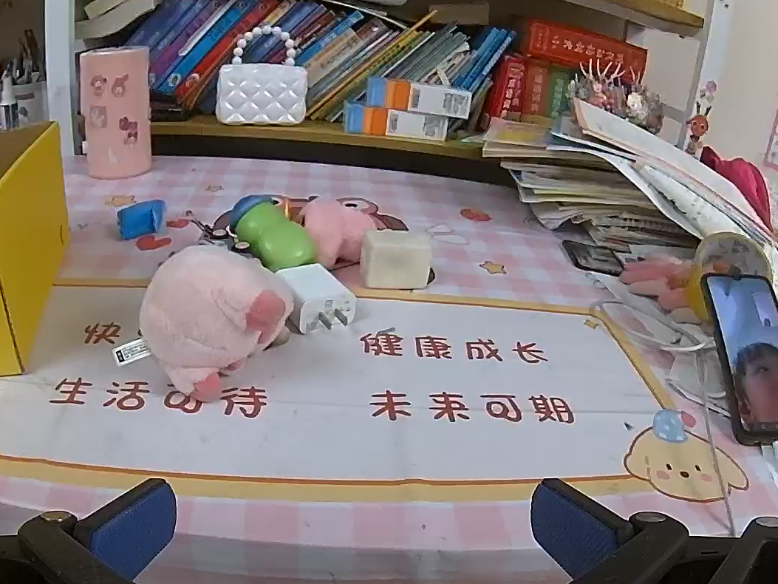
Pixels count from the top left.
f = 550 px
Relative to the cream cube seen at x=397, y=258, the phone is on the right in the image.
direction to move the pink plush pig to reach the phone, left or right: right
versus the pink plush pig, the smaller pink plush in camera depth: farther
